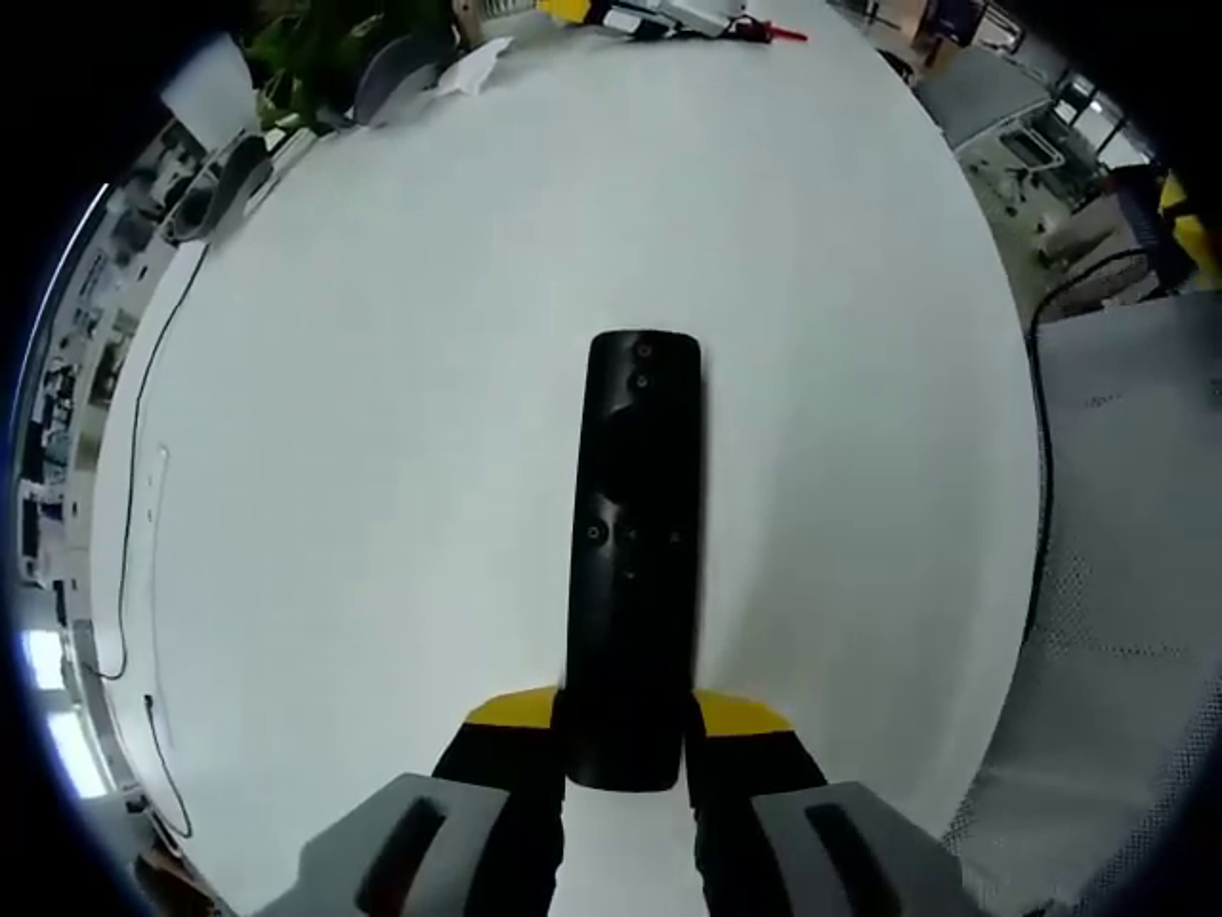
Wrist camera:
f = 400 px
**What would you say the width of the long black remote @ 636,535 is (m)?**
I'd say 0.036 m.

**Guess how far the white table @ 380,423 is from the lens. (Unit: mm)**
Depth: 142 mm.

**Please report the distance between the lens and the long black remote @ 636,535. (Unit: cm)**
I'd estimate 11.0 cm.

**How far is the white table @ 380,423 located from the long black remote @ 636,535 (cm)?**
11.7 cm or so.

